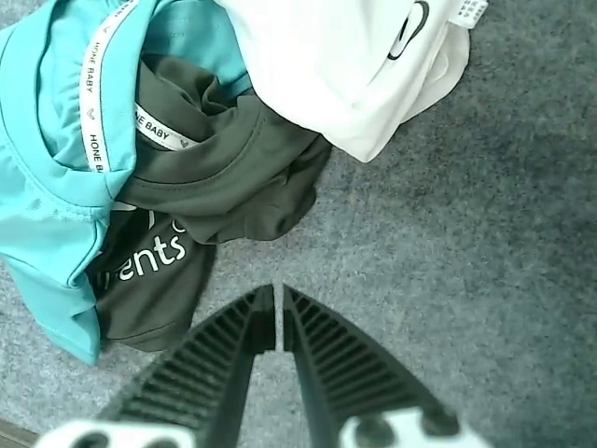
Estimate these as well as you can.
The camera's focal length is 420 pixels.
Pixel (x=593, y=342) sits 9.6 in from the camera.
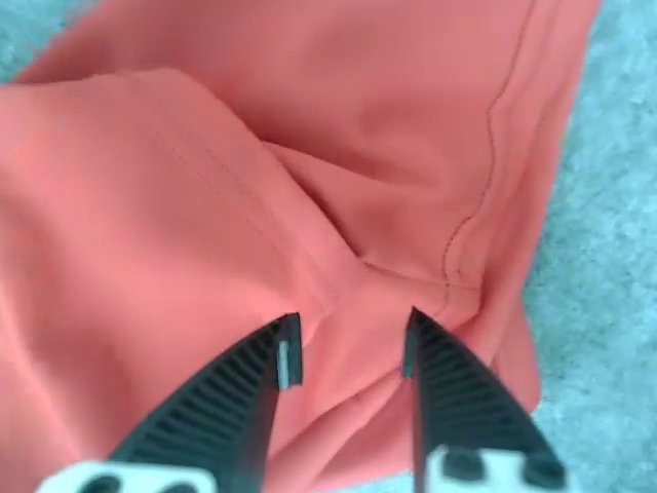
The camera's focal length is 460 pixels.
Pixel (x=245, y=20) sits 5.4 in from the camera.
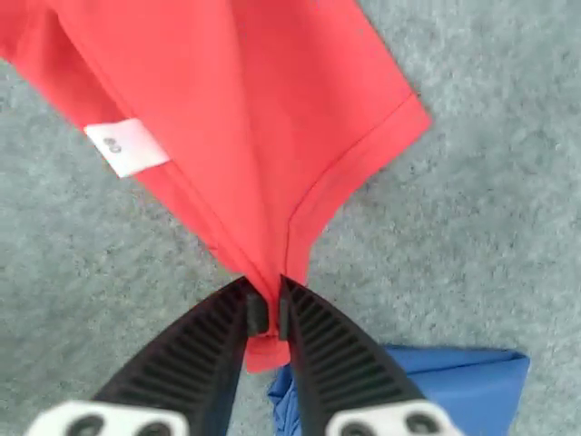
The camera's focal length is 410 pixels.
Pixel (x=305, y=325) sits 4.2 in from the camera.
